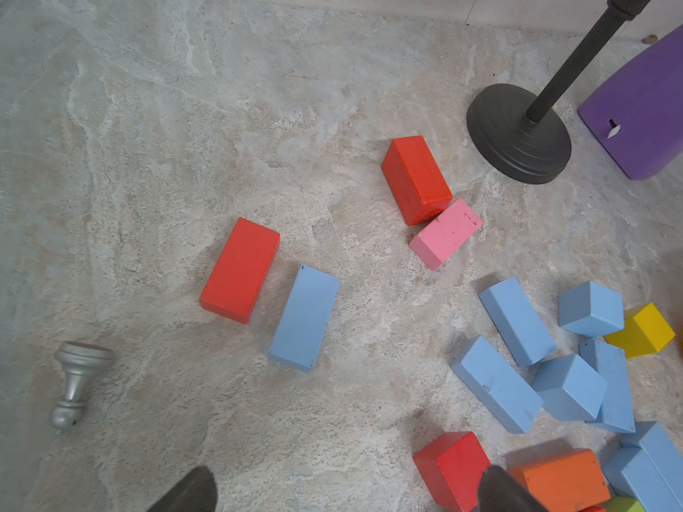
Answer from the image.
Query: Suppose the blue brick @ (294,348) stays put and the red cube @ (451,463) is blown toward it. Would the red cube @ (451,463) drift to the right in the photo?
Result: no
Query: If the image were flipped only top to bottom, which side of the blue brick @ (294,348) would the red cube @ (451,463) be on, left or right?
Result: right
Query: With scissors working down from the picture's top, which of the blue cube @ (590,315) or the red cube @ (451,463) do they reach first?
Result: the blue cube
